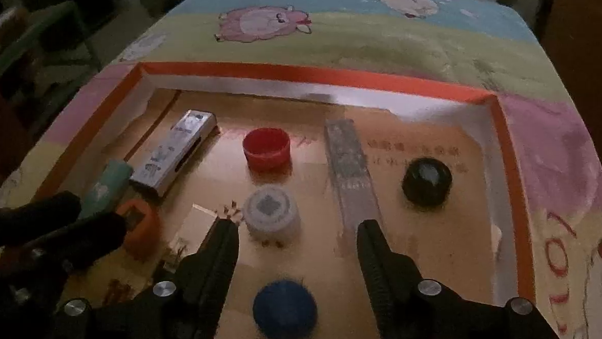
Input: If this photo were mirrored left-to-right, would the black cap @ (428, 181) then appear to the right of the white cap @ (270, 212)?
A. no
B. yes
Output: A.
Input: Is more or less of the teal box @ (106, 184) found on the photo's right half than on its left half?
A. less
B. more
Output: A.
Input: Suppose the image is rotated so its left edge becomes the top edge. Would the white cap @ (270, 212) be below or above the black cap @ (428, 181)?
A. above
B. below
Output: A.
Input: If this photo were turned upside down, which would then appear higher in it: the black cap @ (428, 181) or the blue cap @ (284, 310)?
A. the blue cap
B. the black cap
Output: A.
